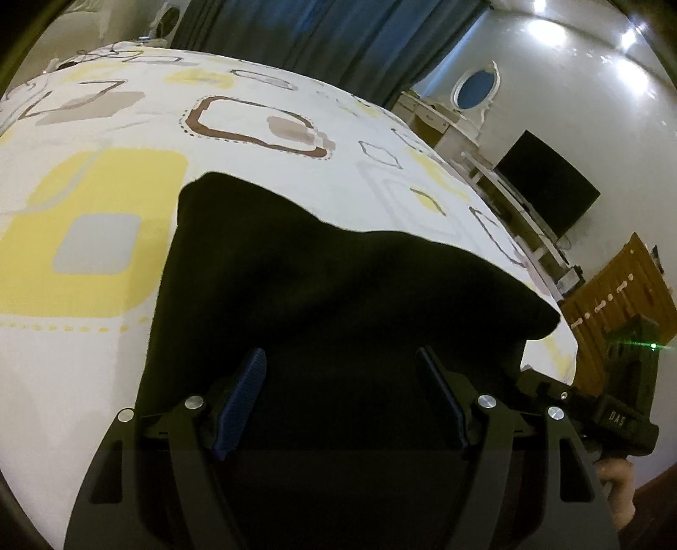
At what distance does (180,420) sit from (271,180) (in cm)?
26.0

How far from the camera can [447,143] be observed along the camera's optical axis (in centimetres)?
201.0

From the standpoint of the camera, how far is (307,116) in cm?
51.1

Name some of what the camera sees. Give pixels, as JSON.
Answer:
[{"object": "patterned bedspread", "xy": [105, 253]}]

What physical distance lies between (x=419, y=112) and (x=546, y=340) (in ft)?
8.77

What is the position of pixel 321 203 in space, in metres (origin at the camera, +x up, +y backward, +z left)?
(0.090, -0.284, 0.021)

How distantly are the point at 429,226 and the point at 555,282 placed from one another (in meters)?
1.58

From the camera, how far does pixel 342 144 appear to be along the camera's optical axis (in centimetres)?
47.4

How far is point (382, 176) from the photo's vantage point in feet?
1.47

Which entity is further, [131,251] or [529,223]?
[529,223]

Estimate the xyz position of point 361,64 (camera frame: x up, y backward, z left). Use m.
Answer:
(2.460, -2.155, -0.246)

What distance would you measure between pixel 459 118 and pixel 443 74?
0.99 metres

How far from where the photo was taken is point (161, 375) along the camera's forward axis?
8.7cm

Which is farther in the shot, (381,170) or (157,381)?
(381,170)

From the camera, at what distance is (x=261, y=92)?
52.3 centimetres

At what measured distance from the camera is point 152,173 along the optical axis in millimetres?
185

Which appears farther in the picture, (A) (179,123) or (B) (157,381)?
(A) (179,123)

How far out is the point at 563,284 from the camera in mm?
1244
